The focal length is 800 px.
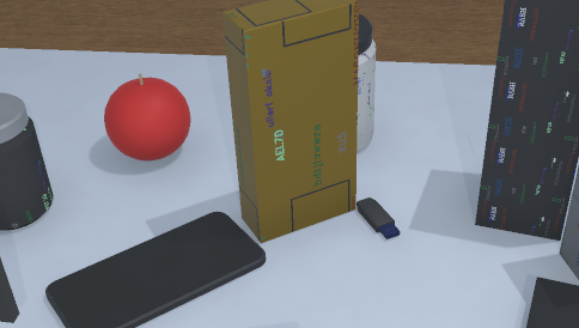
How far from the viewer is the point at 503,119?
58.2 centimetres

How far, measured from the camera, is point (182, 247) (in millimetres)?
623

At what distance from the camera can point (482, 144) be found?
738 millimetres

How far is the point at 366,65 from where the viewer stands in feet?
2.250

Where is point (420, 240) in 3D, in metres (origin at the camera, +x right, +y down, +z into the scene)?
(0.103, 0.060, 0.631)

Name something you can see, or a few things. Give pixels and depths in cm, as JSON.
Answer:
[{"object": "phone", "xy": [152, 278], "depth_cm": 59.5}, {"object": "box", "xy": [543, 90], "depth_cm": 55.9}, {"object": "plug", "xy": [377, 218], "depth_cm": 64.3}]

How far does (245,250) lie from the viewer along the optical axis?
2.022 feet

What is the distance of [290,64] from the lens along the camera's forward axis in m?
0.560

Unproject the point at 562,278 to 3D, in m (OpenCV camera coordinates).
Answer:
(0.202, 0.084, 0.590)

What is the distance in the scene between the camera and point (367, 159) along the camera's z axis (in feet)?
2.379

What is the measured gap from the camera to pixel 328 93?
59.0 centimetres
